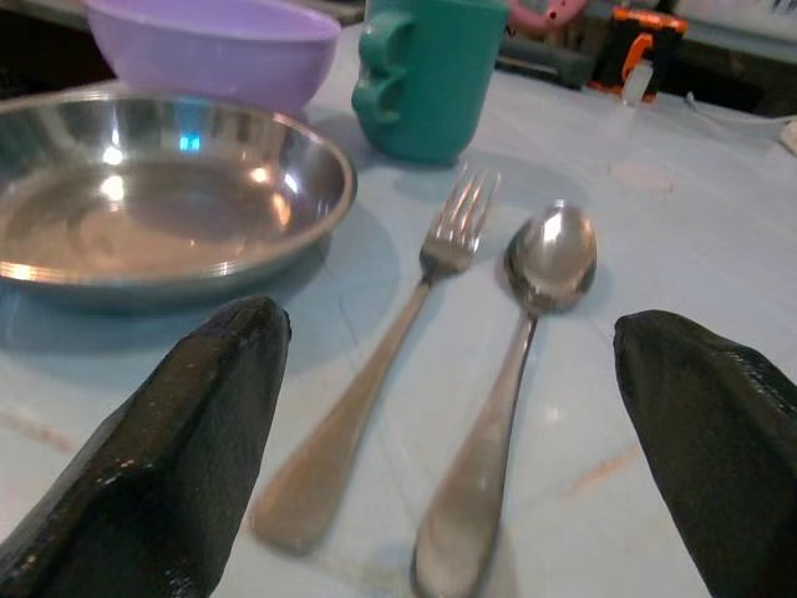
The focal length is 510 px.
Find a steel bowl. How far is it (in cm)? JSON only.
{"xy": [145, 199], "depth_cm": 23.3}
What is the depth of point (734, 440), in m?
0.067
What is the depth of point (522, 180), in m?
0.340
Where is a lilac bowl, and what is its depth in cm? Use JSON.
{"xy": [226, 50], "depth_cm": 25.1}
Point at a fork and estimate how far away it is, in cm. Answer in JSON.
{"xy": [297, 505], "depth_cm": 13.1}
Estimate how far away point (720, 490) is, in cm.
7.0
